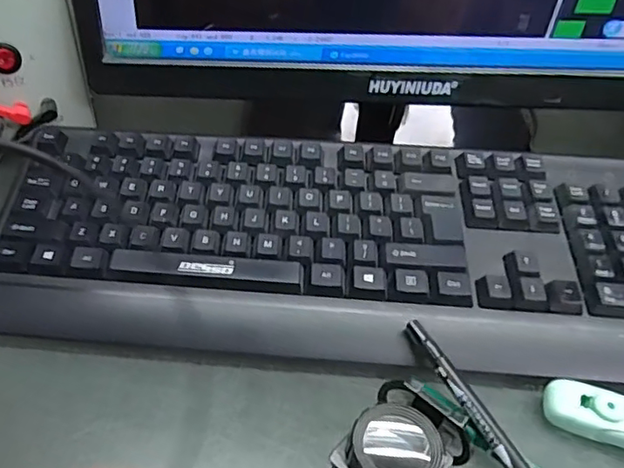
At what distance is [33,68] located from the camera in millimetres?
386

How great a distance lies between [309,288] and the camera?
32.1 centimetres

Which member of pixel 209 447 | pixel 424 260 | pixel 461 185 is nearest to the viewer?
pixel 209 447

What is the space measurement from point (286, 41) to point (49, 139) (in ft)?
0.571

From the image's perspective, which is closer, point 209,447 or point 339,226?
point 209,447

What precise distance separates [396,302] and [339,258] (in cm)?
4.1

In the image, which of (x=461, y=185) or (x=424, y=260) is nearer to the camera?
(x=424, y=260)

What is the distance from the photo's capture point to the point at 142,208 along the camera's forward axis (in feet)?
1.117

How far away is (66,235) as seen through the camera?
322mm

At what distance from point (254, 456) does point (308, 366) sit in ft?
0.215

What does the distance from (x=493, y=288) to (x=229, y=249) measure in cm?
15.4

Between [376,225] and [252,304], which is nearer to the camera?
[252,304]

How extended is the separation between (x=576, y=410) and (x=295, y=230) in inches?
6.99

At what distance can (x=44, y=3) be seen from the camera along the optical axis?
1.179 feet

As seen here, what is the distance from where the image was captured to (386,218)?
1.163 feet

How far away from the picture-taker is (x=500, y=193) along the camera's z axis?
37.6 centimetres

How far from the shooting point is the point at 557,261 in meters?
0.350

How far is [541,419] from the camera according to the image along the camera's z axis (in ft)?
1.015

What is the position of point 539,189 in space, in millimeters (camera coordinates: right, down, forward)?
(142, -27, 383)

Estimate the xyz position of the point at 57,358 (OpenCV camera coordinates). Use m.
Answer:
(-0.148, 0.072, 0.296)

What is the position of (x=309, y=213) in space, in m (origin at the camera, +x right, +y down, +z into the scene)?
(-0.003, -0.012, 0.350)

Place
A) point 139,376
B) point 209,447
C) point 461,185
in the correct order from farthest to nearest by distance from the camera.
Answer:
point 461,185
point 139,376
point 209,447

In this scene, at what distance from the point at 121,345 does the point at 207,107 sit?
0.272m
